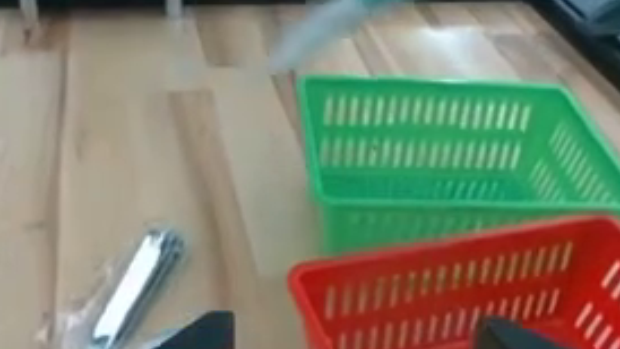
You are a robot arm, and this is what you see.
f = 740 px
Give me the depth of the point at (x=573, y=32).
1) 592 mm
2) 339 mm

1

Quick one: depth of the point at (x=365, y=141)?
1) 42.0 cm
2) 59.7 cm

1

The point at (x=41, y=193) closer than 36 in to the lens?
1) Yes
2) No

1

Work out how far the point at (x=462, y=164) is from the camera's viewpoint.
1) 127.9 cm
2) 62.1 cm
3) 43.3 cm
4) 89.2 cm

3

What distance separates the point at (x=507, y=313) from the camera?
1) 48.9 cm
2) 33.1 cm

2

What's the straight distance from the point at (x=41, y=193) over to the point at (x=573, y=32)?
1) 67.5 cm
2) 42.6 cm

2

